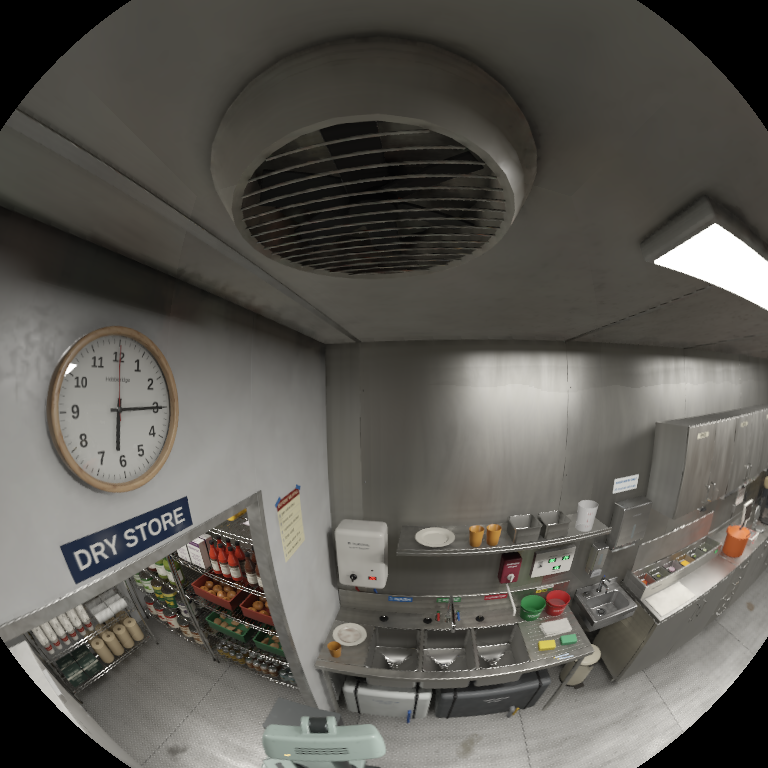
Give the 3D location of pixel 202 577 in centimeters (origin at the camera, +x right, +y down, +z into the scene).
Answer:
(-136.7, 145.7, 140.8)

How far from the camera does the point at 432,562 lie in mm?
1438

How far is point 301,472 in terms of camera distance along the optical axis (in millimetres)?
1189

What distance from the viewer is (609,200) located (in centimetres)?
24.1

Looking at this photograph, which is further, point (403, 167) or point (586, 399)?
point (586, 399)

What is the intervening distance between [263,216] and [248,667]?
120.03 inches

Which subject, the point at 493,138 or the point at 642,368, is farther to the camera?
the point at 642,368

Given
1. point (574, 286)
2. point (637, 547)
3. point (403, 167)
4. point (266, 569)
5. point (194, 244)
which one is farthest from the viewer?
point (637, 547)

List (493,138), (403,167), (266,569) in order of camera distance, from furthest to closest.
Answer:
(266,569)
(403,167)
(493,138)

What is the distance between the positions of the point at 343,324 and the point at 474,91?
39.70 inches

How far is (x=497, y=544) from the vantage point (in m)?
1.159

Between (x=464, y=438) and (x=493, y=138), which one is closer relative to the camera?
(x=493, y=138)

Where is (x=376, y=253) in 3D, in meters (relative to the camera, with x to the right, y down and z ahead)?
(-0.013, -0.221, 0.434)

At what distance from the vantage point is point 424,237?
1.351 feet

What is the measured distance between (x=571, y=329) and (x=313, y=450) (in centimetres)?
139.1

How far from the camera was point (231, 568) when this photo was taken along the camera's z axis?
1186mm

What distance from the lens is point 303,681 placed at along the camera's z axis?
0.795 m

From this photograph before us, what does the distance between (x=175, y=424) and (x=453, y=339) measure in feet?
4.329

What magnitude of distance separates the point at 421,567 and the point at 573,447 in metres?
1.170

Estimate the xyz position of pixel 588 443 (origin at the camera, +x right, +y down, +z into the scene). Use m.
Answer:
(1.223, 0.356, 1.318)

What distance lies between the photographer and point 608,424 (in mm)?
1297

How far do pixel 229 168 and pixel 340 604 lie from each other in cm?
219.9

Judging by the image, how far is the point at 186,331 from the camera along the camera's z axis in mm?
546
